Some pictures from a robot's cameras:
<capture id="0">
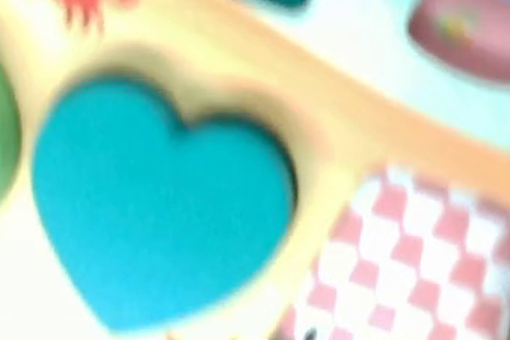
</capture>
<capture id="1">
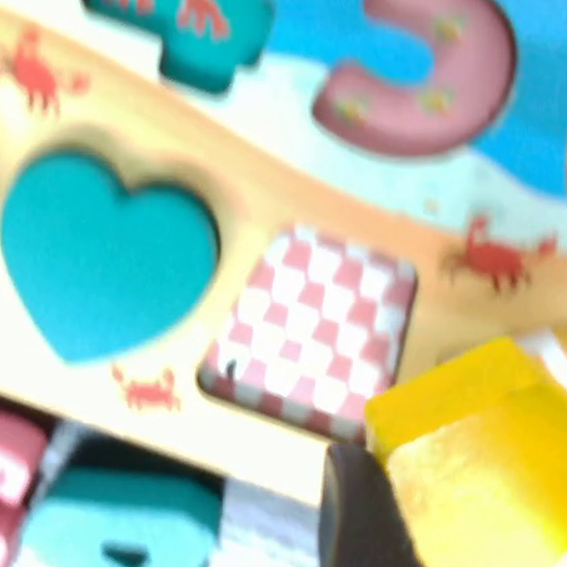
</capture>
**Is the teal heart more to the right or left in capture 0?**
Left

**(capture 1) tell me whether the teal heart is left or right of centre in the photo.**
Left

